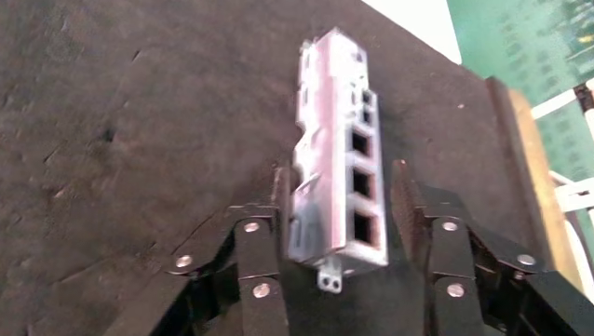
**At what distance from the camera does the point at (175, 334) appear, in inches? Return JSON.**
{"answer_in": 3.6}

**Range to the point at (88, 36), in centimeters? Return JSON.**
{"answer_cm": 15.0}

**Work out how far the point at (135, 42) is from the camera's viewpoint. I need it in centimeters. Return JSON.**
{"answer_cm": 16.0}

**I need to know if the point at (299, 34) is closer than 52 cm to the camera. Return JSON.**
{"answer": true}

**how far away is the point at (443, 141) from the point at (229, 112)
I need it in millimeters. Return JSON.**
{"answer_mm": 163}

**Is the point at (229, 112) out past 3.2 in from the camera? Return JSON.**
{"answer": true}

